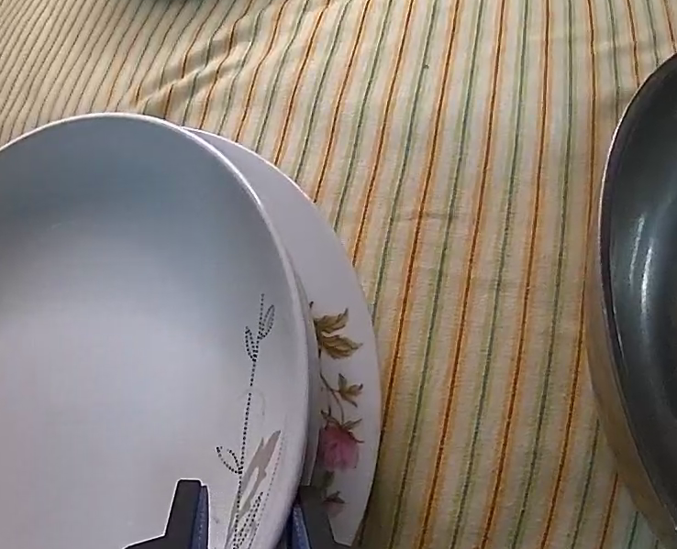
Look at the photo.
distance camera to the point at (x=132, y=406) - 15.3 centimetres
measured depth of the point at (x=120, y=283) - 16.4 centimetres
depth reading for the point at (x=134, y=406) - 15.3 centimetres
